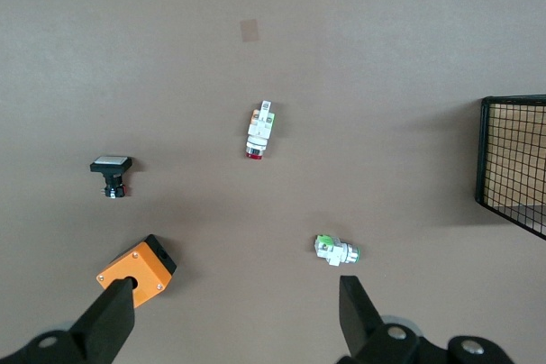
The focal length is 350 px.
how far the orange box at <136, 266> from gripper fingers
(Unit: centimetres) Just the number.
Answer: 37.4
